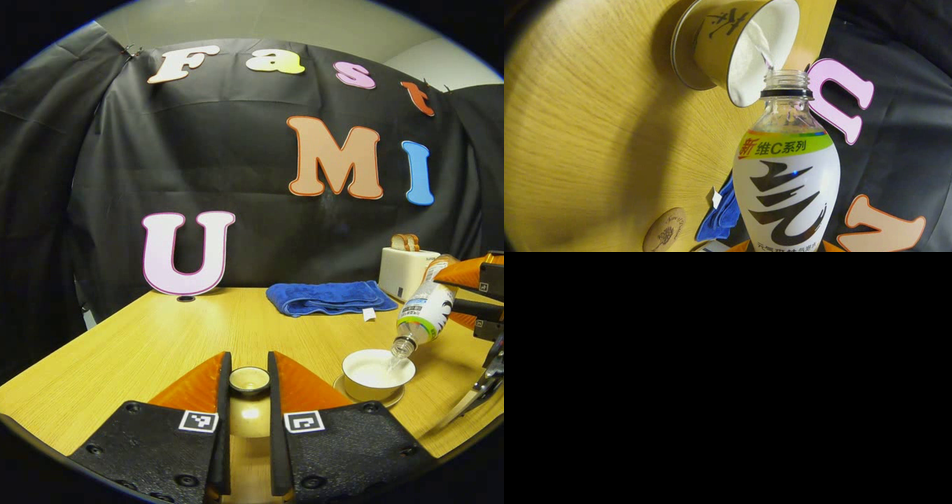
Looking through the camera, the spot at pixel <850, 195> is about 52.7cm away.
The estimated depth of the spot at pixel <905, 98> from the camera is 59.9cm.
The range from the camera to the spot at pixel <819, 247> is 10.3cm.
The spot at pixel <802, 164> is at a depth of 8.7cm.
From the camera's viewpoint, the farther of the spot at pixel <802, 27> and the spot at pixel <846, 169> is the spot at pixel <846, 169>.
Seen from the camera, the spot at pixel <780, 206> lies at a depth of 8.9cm.
